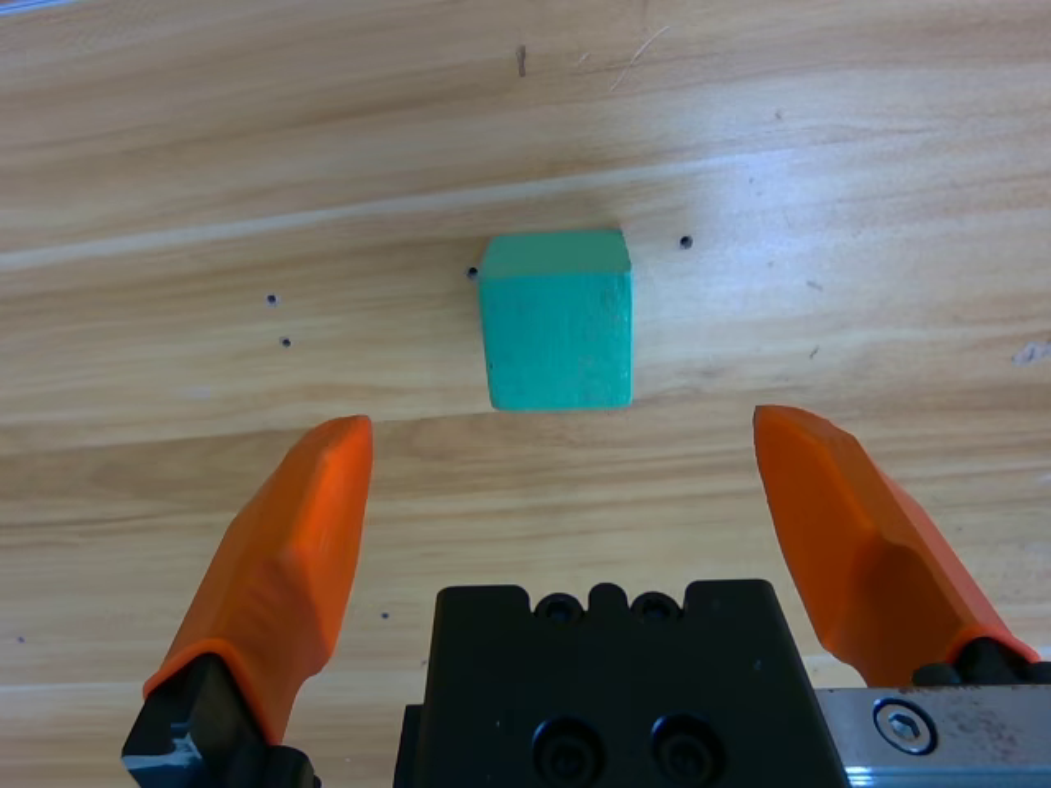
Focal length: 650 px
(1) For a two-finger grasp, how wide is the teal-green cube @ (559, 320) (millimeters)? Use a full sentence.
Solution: To grasp the teal-green cube @ (559, 320), the gripper must open about 39 mm.
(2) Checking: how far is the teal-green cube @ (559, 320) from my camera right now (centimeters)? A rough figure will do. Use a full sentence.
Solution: The range from the camera to the teal-green cube @ (559, 320) is 17 cm.
